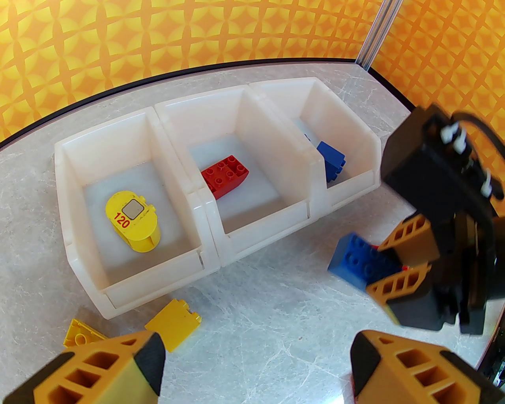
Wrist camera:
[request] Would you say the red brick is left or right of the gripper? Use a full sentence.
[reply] To reach the red brick, the hand has to go left.
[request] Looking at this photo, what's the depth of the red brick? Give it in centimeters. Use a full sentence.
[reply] The range from the camera to the red brick is 29.6cm.
